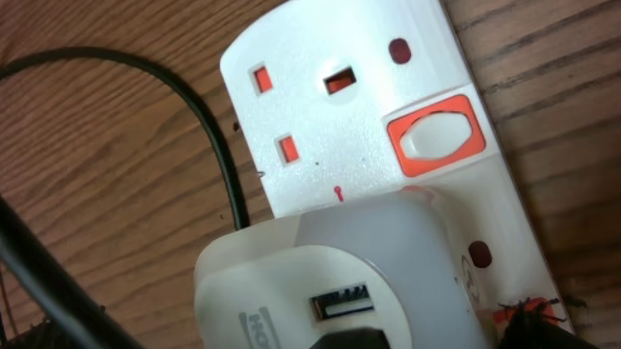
Compute the norm of the vector from the white adapter near <347, 296> to the strip near <335, 30>. I need it in centimetres. No need to be exact. Reply in plain English. Answer: Best guess: 7 centimeters.
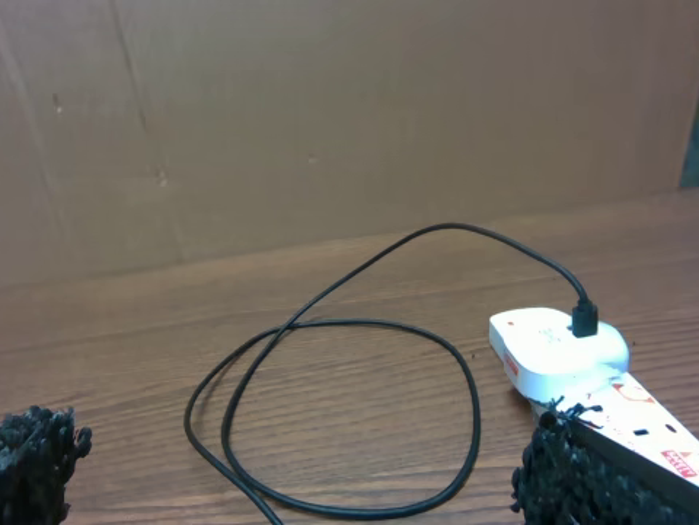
Compute the norm of the vector from pixel <437, 346> to the strip near <565, 350>. I need it in centimetres. No need to be exact. Reply in plain English. Answer: Best guess: 12 centimeters.
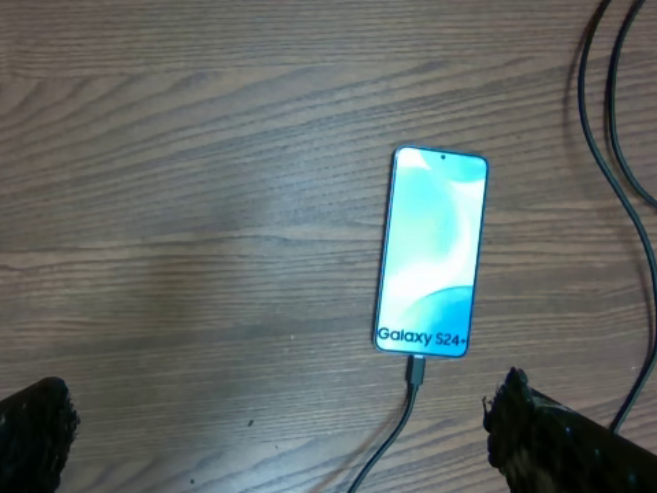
Compute the norm of the vector from the phone near <433, 252> to the lead near <411, 392>. I need it in centimetres. No need to be exact. Reply in plain English. Answer: Best guess: 11 centimeters.
